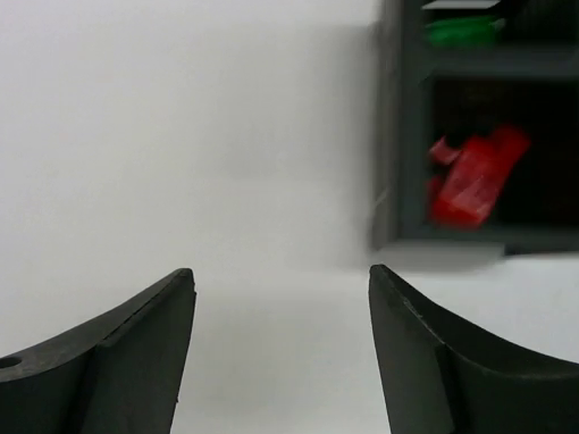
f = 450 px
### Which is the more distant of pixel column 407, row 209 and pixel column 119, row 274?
pixel column 119, row 274

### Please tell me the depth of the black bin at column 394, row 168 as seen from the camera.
0.219m

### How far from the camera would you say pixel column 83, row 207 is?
0.366m

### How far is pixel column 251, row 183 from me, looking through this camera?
0.356m

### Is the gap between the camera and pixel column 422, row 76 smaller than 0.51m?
yep

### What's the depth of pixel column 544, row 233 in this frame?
0.207m

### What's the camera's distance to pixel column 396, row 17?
0.227m

